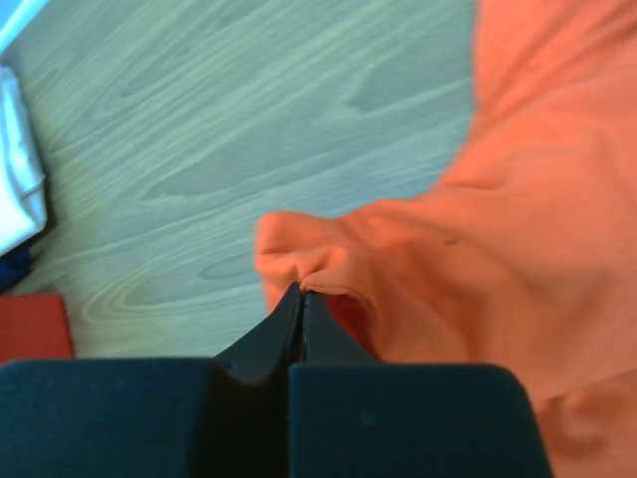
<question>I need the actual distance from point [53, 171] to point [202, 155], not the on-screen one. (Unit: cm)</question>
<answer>It comes to 20.9 cm.</answer>
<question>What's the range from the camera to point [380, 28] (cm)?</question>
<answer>Roughly 20.9 cm from the viewpoint.</answer>
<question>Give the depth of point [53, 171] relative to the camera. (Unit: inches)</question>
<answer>About 15.1 in.</answer>
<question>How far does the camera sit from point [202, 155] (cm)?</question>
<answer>27.8 cm from the camera.</answer>
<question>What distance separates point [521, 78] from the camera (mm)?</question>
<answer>164 mm or so.</answer>
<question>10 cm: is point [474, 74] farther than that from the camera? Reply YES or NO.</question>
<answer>YES</answer>
